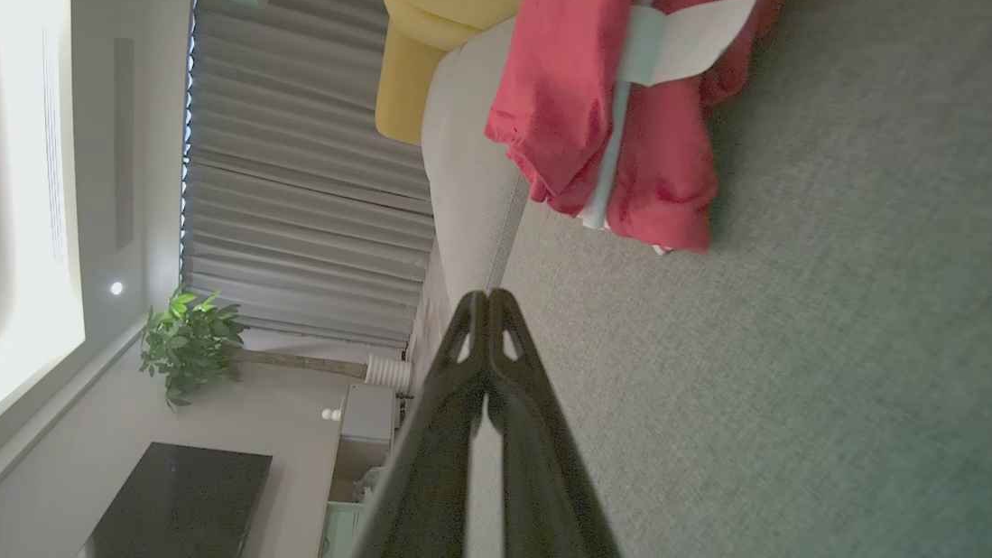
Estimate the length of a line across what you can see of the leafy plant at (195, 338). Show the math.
Actual span ≈ 74.4 cm
Edge pixels: (142, 364), (235, 319)
Apparent span = √((235 − 142)² + (364 − 319)²) = 103 px
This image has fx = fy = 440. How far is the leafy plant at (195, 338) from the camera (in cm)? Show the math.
Distance from the camera = focal length × actual span ÷ apparent span = 440 × 74.4 ÷ 103 = 317.8 cm
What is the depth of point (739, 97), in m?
0.161
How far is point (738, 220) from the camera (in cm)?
15.2
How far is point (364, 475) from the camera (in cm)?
278.8
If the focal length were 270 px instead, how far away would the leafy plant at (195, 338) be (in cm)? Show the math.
Distance from the camera = focal length × actual span ÷ apparent span = 270 × 74.4 ÷ 103 = 195.0 cm
